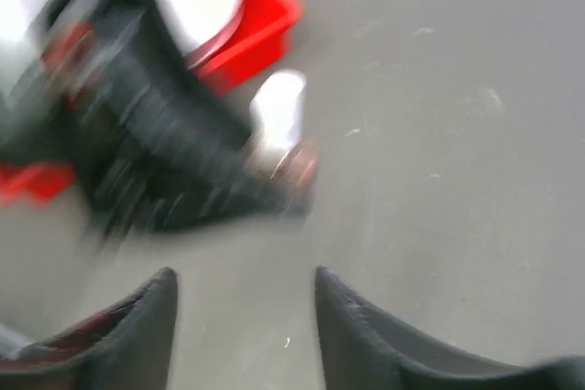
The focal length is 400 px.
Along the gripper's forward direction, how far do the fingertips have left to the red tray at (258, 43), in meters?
0.404
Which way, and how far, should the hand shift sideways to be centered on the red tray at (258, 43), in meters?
right: 0.007
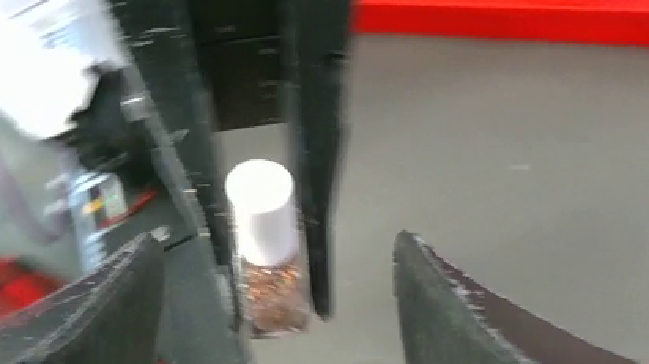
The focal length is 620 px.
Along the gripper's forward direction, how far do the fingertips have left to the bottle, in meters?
0.010
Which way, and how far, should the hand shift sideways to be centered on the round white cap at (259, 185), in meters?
left: 0.006
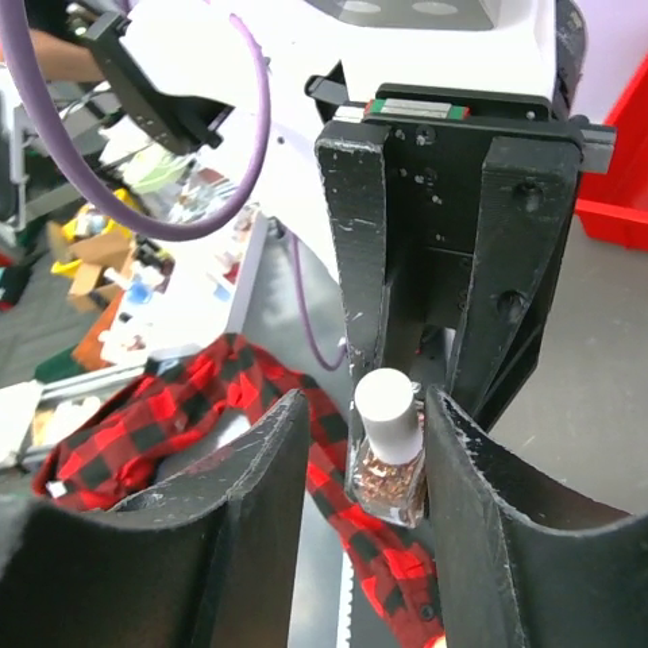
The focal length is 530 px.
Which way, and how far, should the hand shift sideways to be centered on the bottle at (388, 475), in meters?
right: 0.006
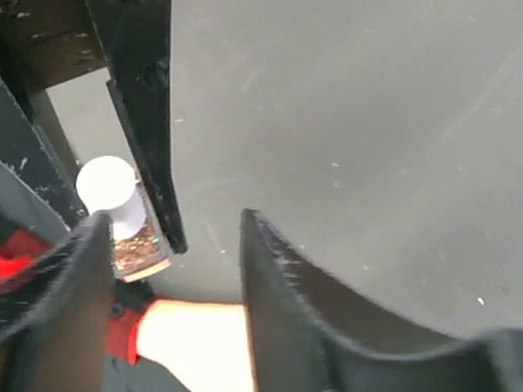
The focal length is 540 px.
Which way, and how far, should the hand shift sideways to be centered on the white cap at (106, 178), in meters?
left: 0.019
